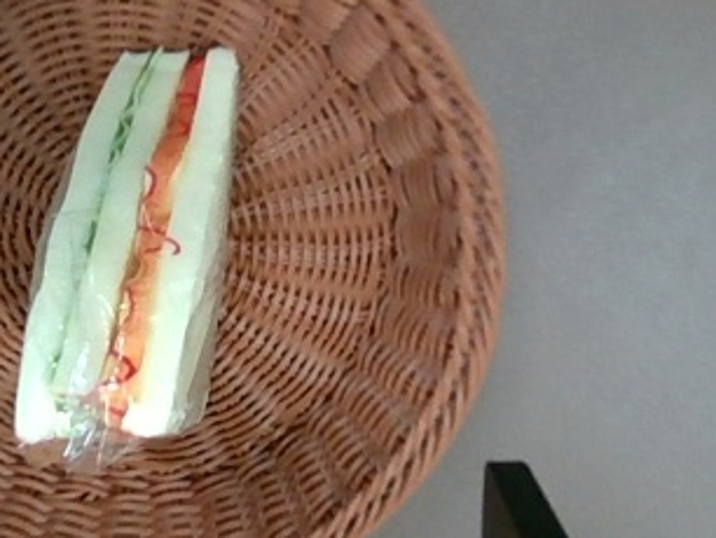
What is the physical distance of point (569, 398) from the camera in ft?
1.346

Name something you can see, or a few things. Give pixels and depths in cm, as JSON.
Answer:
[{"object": "sandwich", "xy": [129, 249], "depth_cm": 29.1}]

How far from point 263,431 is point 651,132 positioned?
0.681ft

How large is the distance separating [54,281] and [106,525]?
0.140 meters

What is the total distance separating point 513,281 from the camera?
0.395 meters

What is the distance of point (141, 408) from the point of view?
27.0 centimetres

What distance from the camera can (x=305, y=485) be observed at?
376 mm

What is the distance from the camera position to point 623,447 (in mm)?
417

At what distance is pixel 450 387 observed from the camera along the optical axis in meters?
0.342

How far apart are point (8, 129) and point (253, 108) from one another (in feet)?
0.324

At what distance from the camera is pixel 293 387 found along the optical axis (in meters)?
0.389

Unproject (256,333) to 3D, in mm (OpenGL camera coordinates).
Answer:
(-42, -26, -381)

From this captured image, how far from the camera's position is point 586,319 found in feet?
1.316

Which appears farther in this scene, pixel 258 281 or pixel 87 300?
pixel 258 281

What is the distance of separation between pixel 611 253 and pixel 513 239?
4.3cm

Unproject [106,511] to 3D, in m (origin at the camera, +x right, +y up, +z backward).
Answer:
(-0.105, -0.100, -0.388)

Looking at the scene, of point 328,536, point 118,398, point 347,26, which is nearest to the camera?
point 118,398

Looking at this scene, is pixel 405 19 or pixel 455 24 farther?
pixel 455 24
